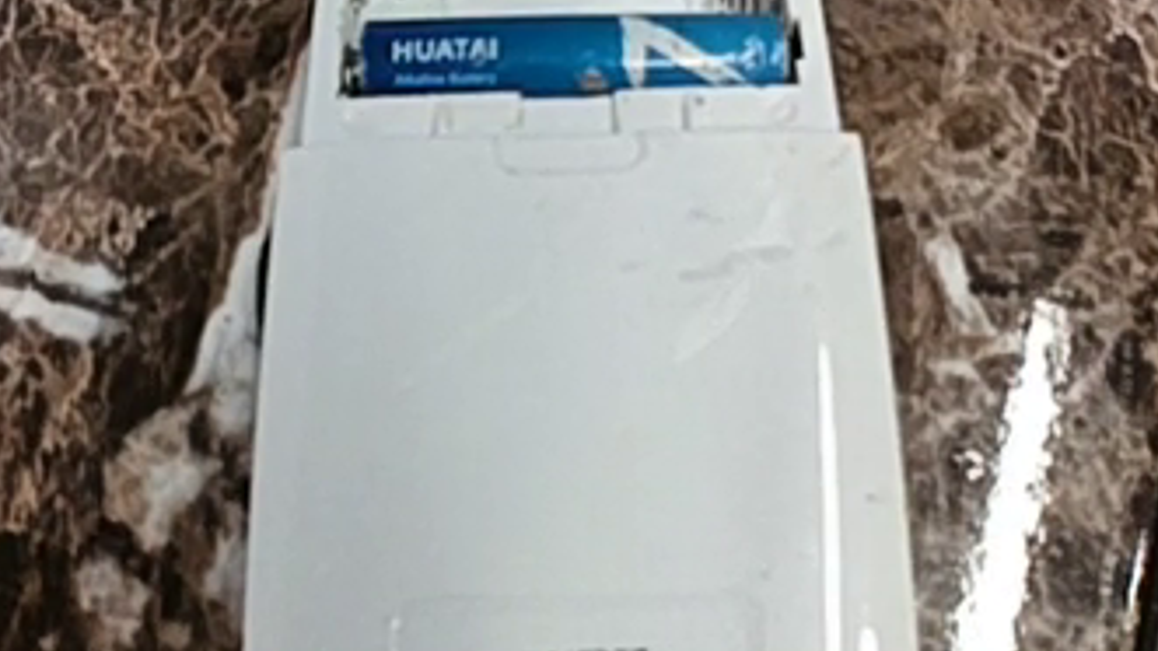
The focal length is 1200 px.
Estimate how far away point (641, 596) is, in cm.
9.1
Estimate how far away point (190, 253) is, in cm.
12.4
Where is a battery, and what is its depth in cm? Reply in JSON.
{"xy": [442, 54], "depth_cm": 11.7}
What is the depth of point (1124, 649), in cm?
10.3
